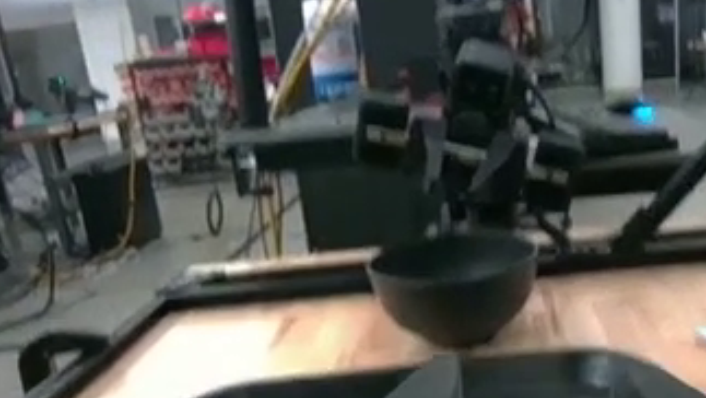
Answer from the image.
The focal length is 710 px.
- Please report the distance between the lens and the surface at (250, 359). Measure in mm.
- Approx. 656 millimetres.
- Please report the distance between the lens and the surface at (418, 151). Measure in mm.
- Approx. 590 millimetres.
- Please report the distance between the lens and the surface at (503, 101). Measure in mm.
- Approx. 577 millimetres.
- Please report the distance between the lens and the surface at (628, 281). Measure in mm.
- Approx. 685 millimetres.
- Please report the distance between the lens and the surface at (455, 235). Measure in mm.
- Approx. 687 millimetres.
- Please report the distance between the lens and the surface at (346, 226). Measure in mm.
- Approx. 1516 millimetres.
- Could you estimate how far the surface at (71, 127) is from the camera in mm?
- Approx. 4166 millimetres.
